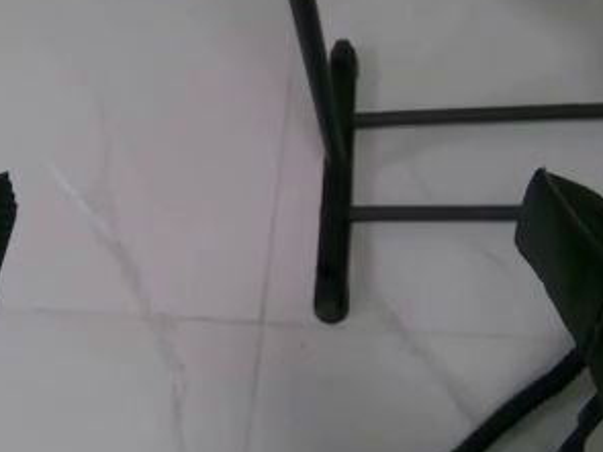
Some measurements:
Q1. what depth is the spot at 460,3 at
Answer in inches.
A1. 38.5

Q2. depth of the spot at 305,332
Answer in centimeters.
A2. 78.9

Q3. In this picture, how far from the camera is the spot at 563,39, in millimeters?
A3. 924

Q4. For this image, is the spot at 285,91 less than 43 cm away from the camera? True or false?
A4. false

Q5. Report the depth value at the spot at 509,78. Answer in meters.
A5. 0.908

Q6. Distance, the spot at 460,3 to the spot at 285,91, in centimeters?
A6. 28.1

